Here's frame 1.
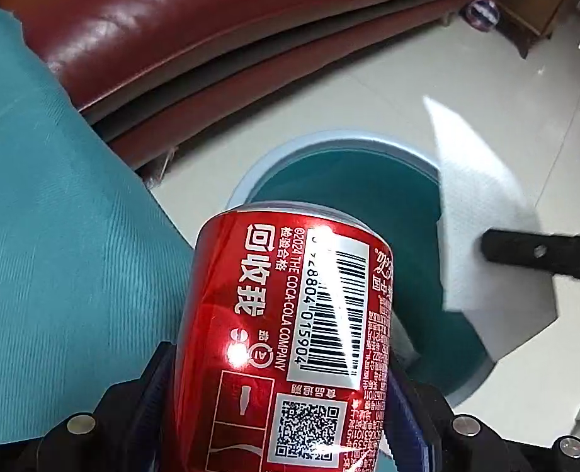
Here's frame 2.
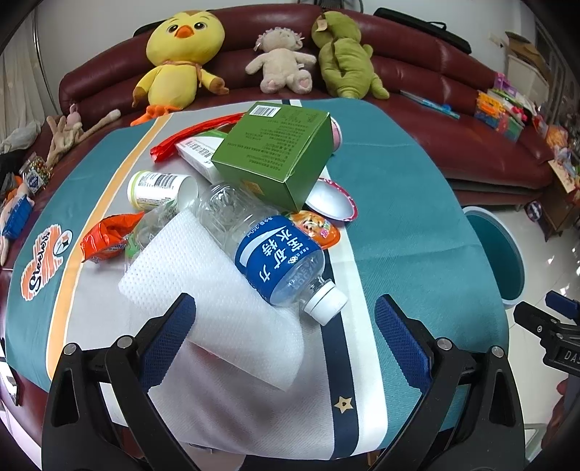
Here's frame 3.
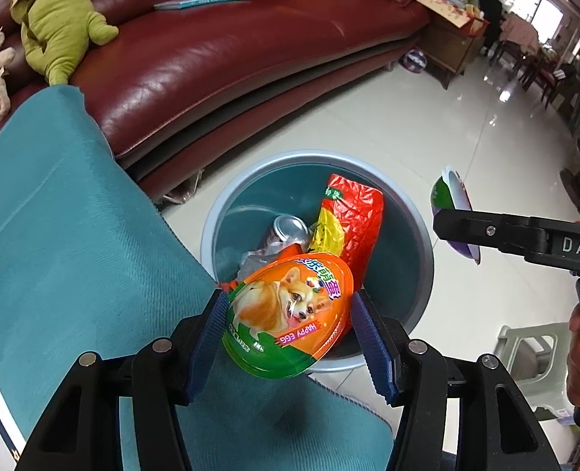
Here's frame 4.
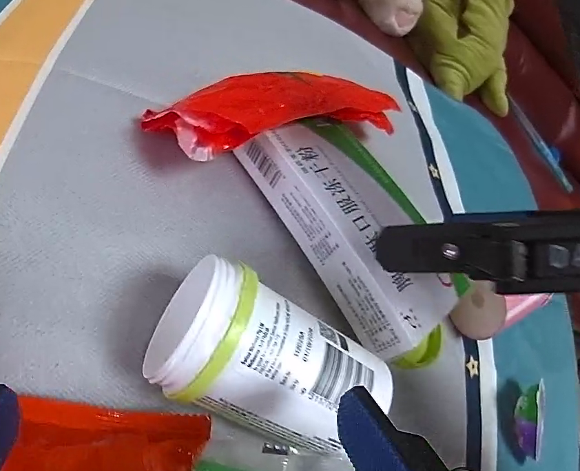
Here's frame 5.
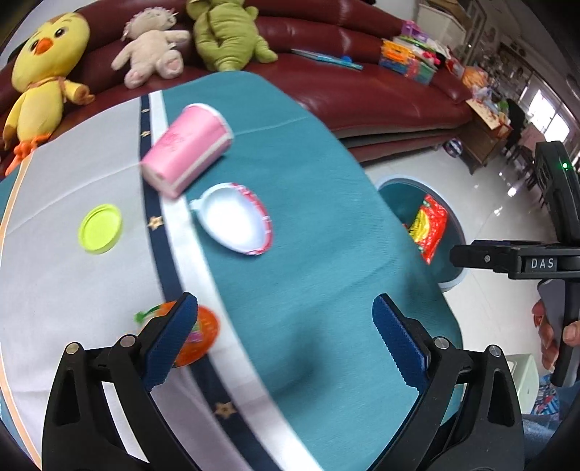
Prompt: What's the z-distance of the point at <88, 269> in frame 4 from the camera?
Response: 0.162 meters

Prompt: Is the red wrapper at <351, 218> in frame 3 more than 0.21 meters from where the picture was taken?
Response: yep

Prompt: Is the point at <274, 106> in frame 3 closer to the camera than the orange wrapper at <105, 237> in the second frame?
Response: nope

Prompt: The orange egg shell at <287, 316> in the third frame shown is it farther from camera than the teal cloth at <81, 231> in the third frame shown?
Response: nope

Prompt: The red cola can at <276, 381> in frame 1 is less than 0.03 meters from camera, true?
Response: nope

